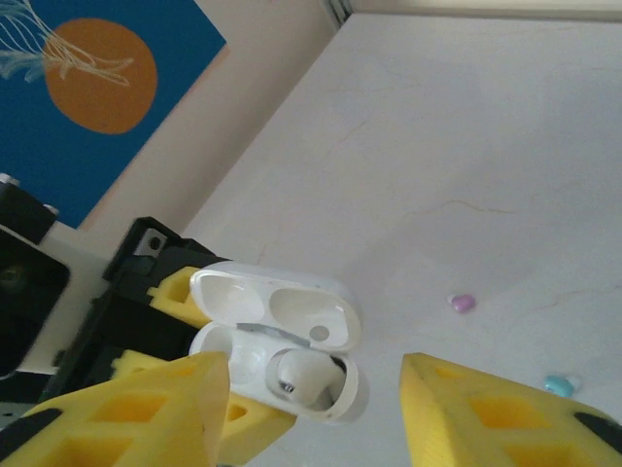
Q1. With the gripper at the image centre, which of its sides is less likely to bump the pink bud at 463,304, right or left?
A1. left

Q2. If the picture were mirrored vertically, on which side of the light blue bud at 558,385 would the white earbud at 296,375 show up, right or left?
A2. left

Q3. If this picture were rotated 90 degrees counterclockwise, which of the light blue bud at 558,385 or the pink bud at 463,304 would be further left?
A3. the pink bud

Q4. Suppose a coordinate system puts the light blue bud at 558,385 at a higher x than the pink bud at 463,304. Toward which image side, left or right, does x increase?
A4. right

